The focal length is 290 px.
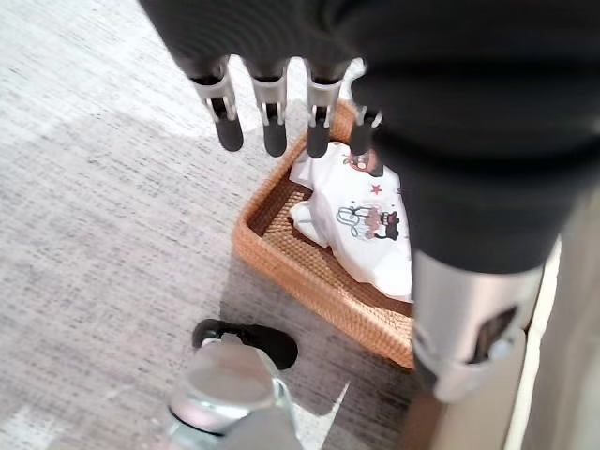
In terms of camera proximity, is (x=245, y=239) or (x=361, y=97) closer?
(x=361, y=97)

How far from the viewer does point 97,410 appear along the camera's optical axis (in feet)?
1.589

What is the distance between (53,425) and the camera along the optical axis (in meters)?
0.464

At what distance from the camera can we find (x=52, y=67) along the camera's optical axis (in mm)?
632

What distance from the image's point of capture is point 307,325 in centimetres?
60.0

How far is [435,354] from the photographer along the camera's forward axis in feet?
0.503

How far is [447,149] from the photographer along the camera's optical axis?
0.272 feet

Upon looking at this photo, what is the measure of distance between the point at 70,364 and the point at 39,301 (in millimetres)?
124

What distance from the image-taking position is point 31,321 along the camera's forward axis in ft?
1.619

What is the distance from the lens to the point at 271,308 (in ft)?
1.944

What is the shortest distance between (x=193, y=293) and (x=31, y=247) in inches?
11.73

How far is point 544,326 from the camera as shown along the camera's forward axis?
0.439m

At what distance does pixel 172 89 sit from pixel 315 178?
18.17 inches

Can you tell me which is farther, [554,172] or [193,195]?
[193,195]

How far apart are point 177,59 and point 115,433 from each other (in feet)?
2.017

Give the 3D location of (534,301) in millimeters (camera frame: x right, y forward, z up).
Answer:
(363, 459, -95)

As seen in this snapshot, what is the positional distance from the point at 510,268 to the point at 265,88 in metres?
0.121

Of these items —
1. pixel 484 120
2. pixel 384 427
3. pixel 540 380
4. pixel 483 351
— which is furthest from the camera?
pixel 384 427

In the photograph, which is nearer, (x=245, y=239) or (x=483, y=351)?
(x=483, y=351)

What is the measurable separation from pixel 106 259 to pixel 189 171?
0.240m

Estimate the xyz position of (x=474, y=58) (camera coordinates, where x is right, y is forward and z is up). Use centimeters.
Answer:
(3.2, 5.4, 3.4)

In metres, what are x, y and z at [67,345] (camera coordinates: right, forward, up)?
(-0.409, 0.497, -0.179)

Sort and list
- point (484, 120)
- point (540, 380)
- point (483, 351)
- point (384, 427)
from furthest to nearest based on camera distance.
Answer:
point (384, 427), point (540, 380), point (483, 351), point (484, 120)
